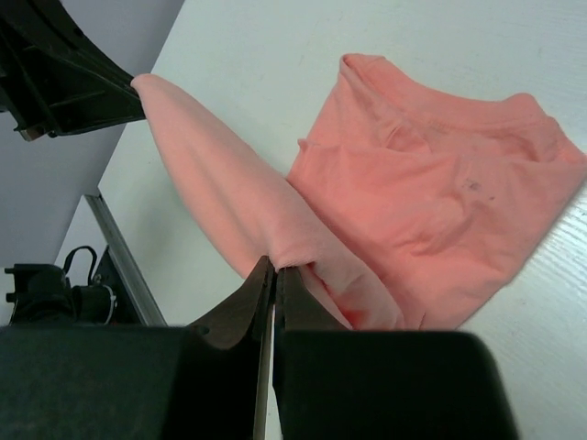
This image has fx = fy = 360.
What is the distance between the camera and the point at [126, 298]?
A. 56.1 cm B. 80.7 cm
A.
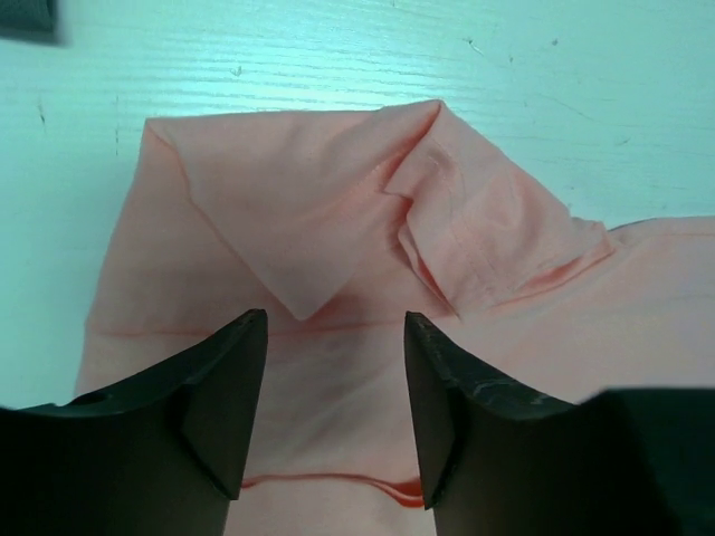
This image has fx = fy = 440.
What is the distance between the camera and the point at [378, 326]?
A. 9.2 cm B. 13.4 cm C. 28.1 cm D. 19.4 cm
D.
